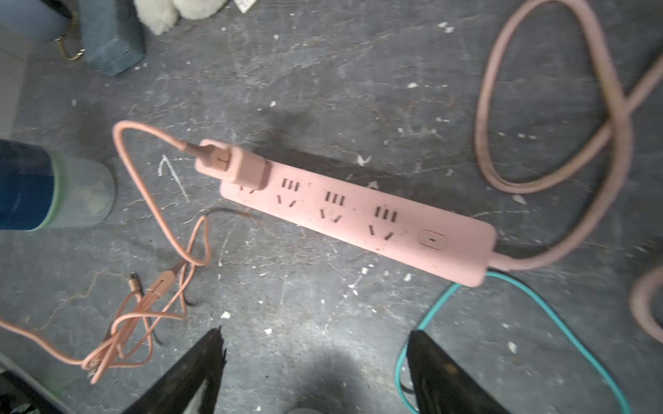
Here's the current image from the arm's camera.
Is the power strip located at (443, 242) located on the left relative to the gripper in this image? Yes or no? no
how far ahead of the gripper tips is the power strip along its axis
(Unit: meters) 0.077 meters
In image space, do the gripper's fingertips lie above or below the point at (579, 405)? above
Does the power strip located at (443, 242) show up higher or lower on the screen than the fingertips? higher
